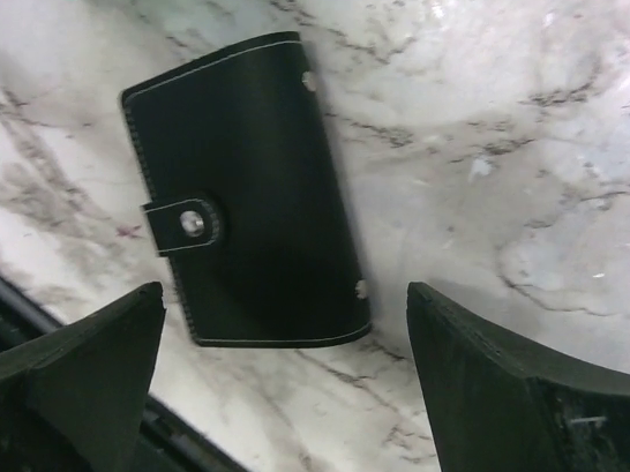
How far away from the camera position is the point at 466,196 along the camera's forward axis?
0.486ft

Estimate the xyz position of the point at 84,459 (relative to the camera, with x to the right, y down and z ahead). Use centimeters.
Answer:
(-4.9, 4.8, 9.4)

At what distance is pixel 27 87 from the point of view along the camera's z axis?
0.682 ft

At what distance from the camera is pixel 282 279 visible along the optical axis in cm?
15.8

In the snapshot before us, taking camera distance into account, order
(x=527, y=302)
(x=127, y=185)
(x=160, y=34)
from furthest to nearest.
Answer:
(x=127, y=185) → (x=160, y=34) → (x=527, y=302)

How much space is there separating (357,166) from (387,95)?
0.026 metres

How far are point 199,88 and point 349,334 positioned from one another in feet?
0.320

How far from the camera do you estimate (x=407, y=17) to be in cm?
14.1

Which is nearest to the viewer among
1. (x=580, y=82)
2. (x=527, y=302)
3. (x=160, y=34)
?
(x=580, y=82)

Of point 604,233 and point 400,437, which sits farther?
point 400,437

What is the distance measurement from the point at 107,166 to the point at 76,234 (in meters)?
0.044

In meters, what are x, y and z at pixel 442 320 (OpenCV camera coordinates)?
(0.031, 0.021, 0.112)

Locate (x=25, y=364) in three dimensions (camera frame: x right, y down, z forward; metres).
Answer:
(-0.054, 0.024, 0.082)

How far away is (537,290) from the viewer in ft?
0.483

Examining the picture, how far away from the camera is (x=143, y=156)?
0.168 meters

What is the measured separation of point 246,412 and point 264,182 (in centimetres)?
11.6

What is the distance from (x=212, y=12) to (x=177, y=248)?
88 mm

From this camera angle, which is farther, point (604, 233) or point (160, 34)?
point (160, 34)

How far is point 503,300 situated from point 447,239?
27 millimetres

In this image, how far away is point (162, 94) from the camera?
0.155m

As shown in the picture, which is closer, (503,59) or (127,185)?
(503,59)

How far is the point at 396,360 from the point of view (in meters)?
0.172

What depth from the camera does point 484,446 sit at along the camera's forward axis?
0.088m
